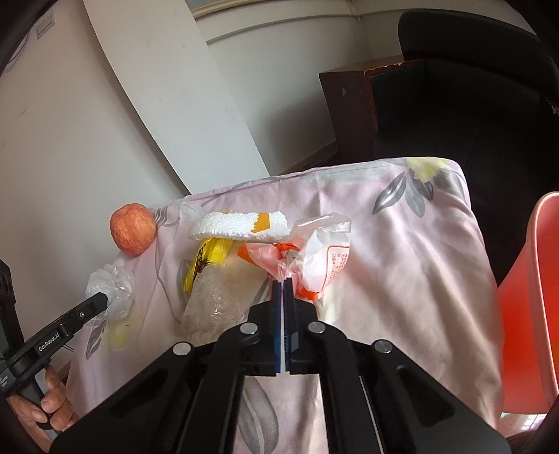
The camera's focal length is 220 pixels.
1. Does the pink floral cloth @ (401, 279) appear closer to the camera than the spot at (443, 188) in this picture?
Yes.
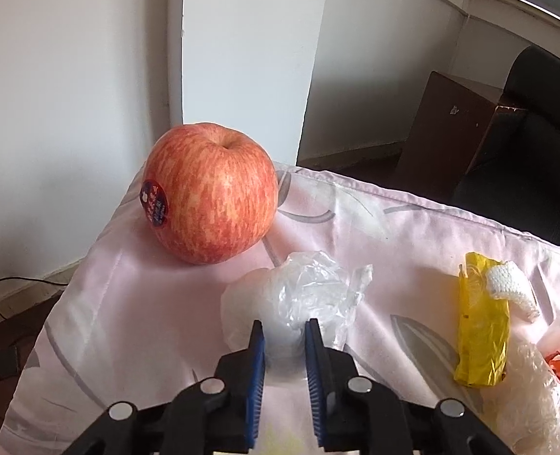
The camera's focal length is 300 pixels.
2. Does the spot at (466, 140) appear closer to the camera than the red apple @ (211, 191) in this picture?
No.
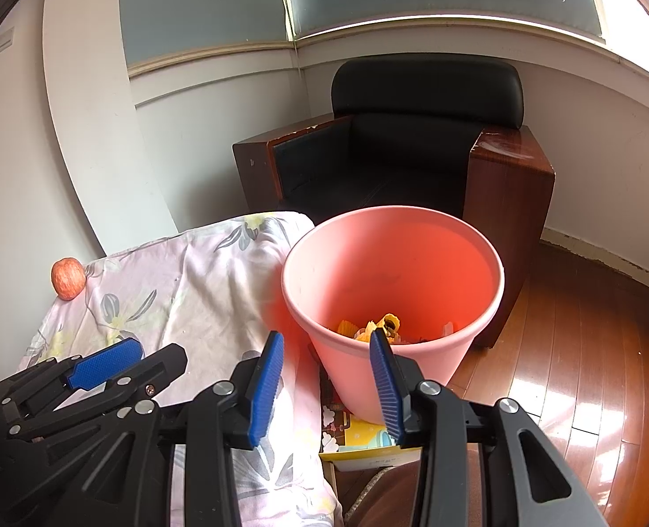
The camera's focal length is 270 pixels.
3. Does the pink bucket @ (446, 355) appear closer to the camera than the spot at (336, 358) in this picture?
Yes.
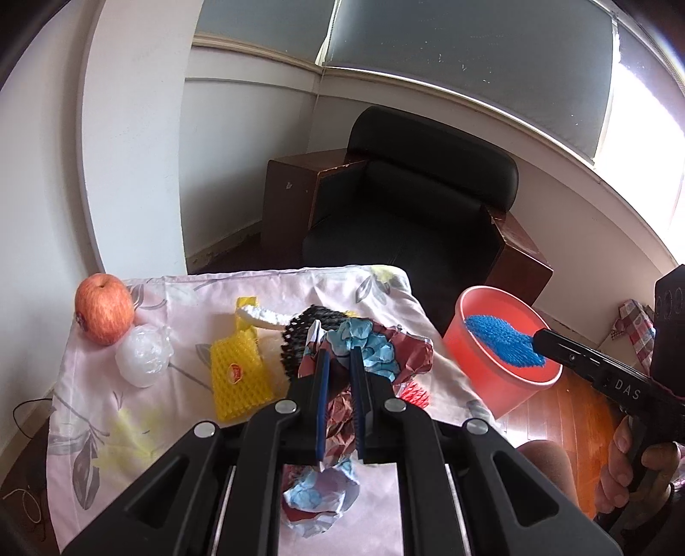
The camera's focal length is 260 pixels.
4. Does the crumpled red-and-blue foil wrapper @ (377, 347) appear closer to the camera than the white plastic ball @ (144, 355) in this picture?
Yes.
